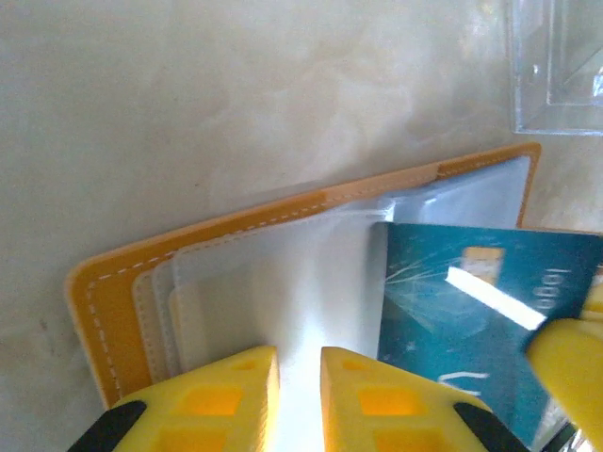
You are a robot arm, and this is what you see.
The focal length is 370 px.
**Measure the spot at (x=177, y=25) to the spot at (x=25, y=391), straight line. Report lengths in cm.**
roughly 7.1 centimetres

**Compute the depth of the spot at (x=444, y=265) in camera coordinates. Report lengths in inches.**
3.9 inches or so.

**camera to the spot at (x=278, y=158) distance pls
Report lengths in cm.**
About 8.3 centimetres from the camera.

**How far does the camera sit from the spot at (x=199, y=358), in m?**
I'd estimate 0.082 metres.

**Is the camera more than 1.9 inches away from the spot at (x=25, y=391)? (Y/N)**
Y

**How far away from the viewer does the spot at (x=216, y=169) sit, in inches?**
It's 3.0 inches away.

